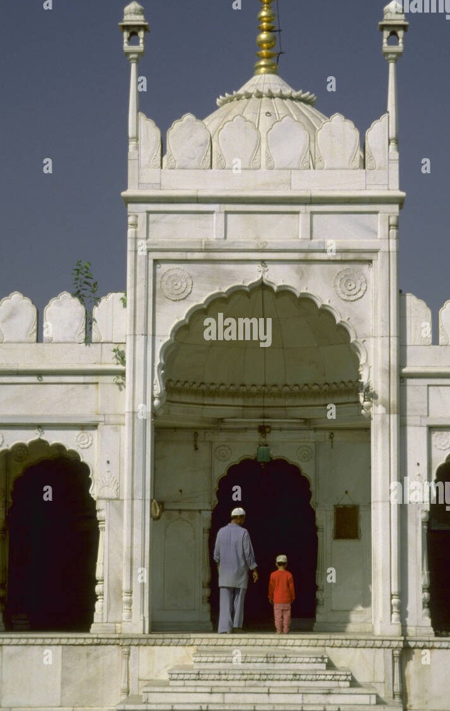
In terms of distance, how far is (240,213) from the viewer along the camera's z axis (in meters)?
18.2

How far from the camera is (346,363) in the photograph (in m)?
19.4

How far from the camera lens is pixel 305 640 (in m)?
17.7

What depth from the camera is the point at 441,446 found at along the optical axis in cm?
1807

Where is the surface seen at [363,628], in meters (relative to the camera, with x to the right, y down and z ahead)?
(1.81, 3.57, 19.30)

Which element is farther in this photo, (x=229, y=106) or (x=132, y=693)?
(x=229, y=106)

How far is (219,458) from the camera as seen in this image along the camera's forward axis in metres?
20.0

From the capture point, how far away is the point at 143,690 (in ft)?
55.6

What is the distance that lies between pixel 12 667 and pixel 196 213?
5.95 m

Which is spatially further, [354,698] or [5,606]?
[5,606]

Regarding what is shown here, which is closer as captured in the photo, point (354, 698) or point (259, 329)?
point (354, 698)

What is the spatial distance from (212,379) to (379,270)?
305 centimetres

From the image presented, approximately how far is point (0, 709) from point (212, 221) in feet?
21.1

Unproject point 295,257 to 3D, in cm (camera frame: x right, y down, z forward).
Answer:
(86, -119, 1804)

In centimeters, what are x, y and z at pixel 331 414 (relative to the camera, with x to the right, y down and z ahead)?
(141, 78, 1964)

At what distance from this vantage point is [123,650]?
17.6 m

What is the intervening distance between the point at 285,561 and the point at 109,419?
9.25 feet

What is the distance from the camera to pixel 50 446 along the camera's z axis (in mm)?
19970

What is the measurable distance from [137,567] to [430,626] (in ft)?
11.8

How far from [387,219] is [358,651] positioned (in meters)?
5.22

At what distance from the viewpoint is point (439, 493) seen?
2069 cm
